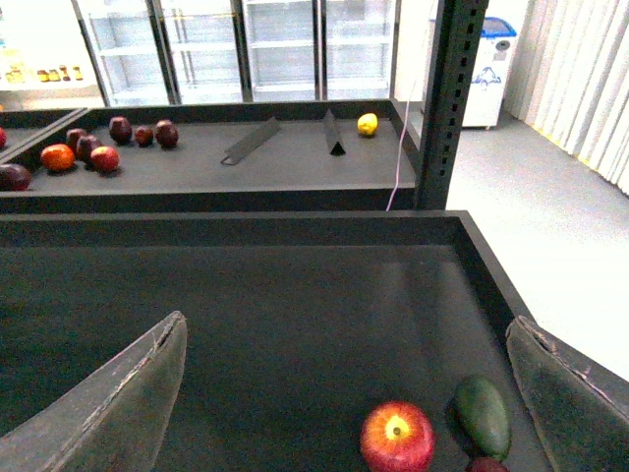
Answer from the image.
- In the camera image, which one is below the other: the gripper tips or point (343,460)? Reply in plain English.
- Point (343,460) appears below the gripper tips in the camera image.
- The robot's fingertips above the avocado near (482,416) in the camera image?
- Yes.
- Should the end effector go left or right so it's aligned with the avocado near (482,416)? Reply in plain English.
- For alignment with the avocado near (482,416), the direction of travel is right.
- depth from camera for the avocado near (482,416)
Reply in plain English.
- Along the camera's viewing axis, the avocado near (482,416) is 45.3 cm out.
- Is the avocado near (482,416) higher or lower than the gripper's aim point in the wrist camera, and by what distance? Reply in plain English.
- The gripper's vertical error to the avocado near (482,416), expressed in its own frame, is 33.5 cm down.
